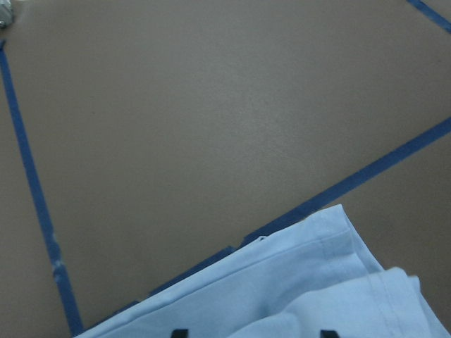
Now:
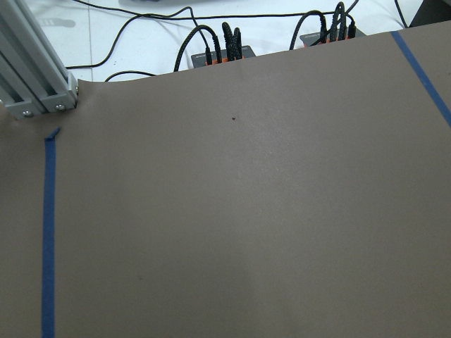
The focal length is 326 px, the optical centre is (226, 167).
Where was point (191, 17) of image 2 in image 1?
out of view
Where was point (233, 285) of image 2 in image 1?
[168, 94]
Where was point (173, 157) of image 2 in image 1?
[102, 31]
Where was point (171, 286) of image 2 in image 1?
[119, 110]
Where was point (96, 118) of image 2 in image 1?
[33, 26]
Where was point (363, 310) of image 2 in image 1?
[274, 77]
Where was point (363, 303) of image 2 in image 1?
[274, 73]
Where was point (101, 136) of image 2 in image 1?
[40, 36]
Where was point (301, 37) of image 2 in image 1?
out of view
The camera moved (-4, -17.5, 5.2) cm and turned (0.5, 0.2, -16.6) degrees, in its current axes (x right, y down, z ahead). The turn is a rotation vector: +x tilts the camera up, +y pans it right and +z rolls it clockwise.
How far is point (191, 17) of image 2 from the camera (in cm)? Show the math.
In image 1: out of view, so can't triangulate
Depth by eye ≈ 56.6 cm
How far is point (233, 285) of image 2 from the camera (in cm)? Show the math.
In image 1: (168, 94)
Lens distortion: small
With the camera's turn undone = (168, 94) rotated by (-0.5, -0.2, 16.6) degrees = (190, 83)
Parallax in y = 83 - 285 = -202 px
Pixels from centre = 83 - 167 = -84 px
Depth = (focal length * move down - pixels from centre * move ahead) / parallax = (326 * (-17.5) - (-84) * 5.2) / (-202) = (-5705 - (-436.8)) / (-202) = -5268.2 / (-202) = 26.1 cm
